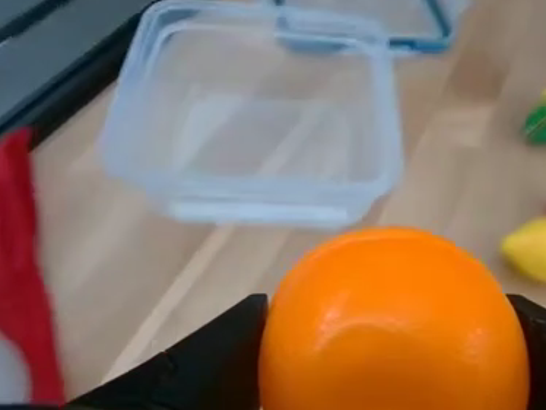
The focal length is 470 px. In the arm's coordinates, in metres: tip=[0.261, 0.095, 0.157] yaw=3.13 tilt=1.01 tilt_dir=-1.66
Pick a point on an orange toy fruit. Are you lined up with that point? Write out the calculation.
Orange toy fruit: pixel (394, 375)
Going straight down, the gripper lands at: (386, 316)
Error right in the picture ≈ -0.005 m
Error up in the picture ≈ -0.023 m
Picture right, in the arm's axes = (cos(yaw), sin(yaw)) = (cos(3.13), sin(3.13)) = (-1.000, 0.012)
Picture up, in the arm's axes = (-sin(yaw), cos(yaw)) = (-0.012, -1.000)
Move = error right × picture right + error up × picture up = -0.005 × (-1.000, 0.012) + (-0.023) × (-0.012, -1.000) = (0.005, 0.023) m
Target = tip + move = (0.261, 0.095) + (0.005, 0.023) = (0.266, 0.118) m
Distance to move = √(0.005² + 0.023²) = 0.024 m
Lined up (within 0.02 m)? 0.024 ≥ 0.02, so no
